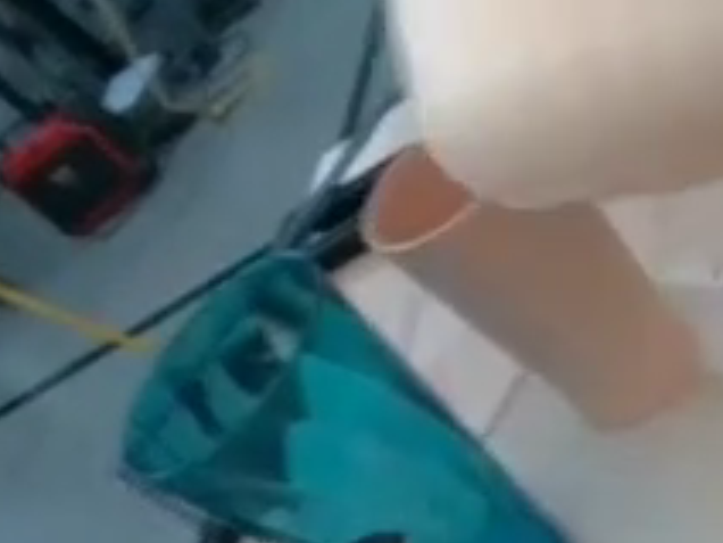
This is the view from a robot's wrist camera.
Distance of the point at (59, 227) from the lens? The point at (59, 227) sits about 4.38 m away.
From where the camera is, is the point at (629, 281) the more distant one compared to the point at (308, 87)? Answer yes or no. no
Measured from the camera, is the point at (243, 350) farther than the point at (277, 134)? Answer yes or no. no
What is the distance between the camera and the point at (342, 63)? About 3.78 m from the camera.
Need depth of the point at (352, 73) from the camera. The camera is 3.66 m from the point at (352, 73).
Roughly how far is the point at (277, 134) from the point at (308, 87) in the actual scene? 0.22 m
Using depth, how far is the point at (629, 281) from the point at (59, 227)? That's roughly 4.14 m.
